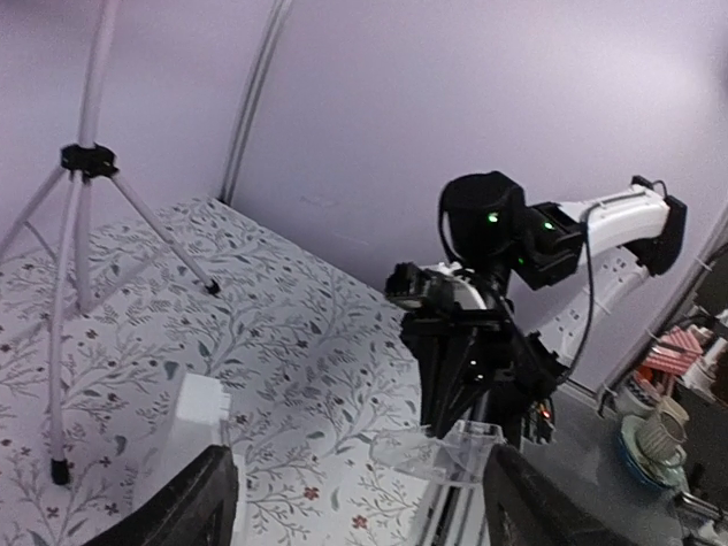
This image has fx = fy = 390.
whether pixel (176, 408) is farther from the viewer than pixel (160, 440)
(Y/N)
N
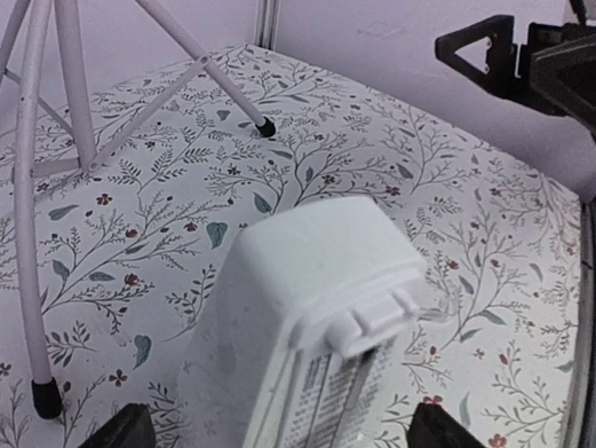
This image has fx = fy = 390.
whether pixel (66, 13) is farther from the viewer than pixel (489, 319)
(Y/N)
N
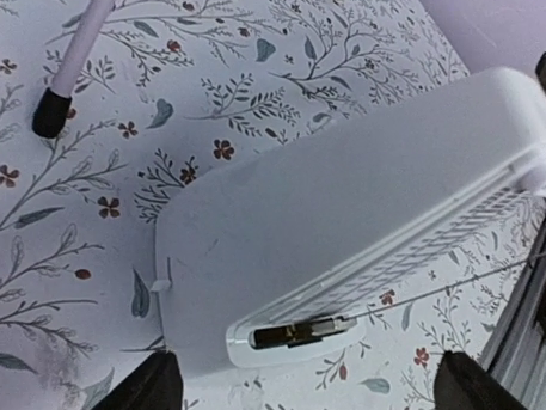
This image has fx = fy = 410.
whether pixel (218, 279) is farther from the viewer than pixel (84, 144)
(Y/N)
N
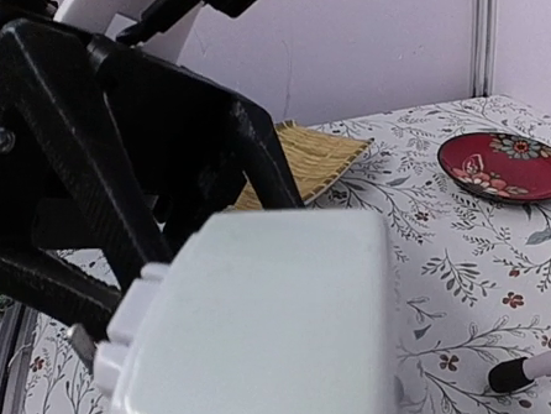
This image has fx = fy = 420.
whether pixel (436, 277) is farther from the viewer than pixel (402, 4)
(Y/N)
N
